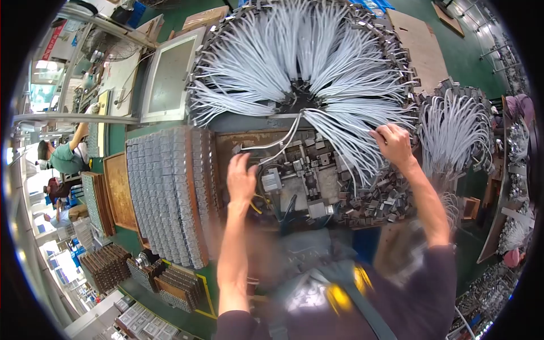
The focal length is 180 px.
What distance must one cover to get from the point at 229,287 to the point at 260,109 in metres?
0.535

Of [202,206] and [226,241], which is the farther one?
[202,206]

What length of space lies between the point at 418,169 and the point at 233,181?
1.581ft

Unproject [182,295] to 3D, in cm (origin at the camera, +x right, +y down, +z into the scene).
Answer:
(-107.9, 146.7, 139.0)

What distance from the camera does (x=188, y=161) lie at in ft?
1.637

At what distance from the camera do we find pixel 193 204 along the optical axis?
509mm

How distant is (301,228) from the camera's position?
24.95 inches

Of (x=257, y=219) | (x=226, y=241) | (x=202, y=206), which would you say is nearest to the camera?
(x=226, y=241)

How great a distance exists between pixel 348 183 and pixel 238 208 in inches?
14.49

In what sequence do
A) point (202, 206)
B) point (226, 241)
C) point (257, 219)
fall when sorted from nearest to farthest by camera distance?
point (226, 241), point (202, 206), point (257, 219)

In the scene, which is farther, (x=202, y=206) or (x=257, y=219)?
(x=257, y=219)

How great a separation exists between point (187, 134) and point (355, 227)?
69.9 cm

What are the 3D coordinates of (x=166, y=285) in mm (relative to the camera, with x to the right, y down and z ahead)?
(-1294, 1386, 1411)

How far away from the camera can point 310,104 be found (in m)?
0.670

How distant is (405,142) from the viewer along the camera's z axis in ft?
1.070

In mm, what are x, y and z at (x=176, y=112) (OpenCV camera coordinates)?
(-478, -267, 713)

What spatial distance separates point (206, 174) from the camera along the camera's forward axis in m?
0.582

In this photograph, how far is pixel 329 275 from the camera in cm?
30.1

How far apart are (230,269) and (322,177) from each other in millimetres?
388

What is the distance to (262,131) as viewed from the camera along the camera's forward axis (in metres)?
0.620

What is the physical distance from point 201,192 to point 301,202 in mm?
343

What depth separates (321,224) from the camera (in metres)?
0.635
